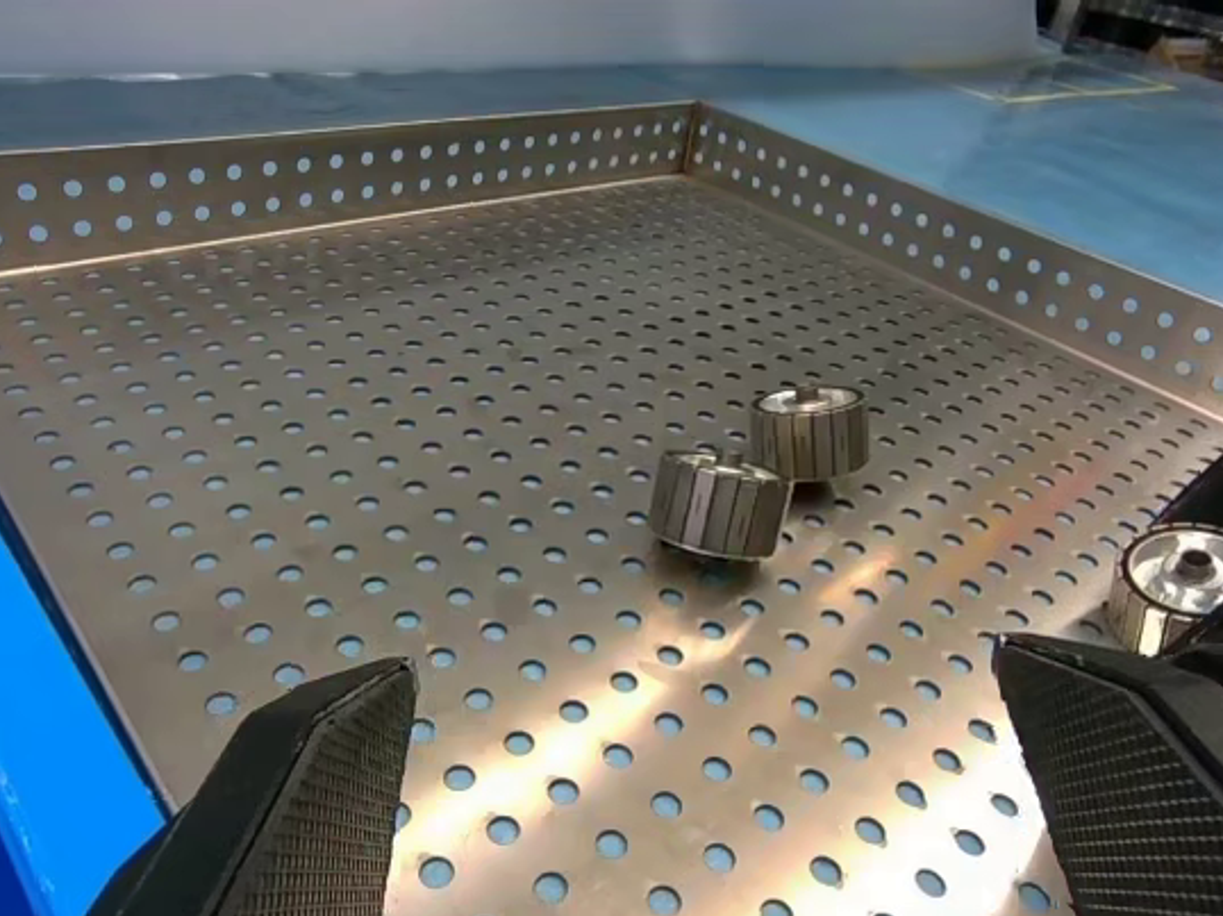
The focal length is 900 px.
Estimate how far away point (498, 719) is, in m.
0.20
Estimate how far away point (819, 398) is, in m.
0.28
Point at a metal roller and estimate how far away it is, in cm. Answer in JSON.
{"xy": [717, 505], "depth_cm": 23.0}
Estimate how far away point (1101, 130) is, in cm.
83.9
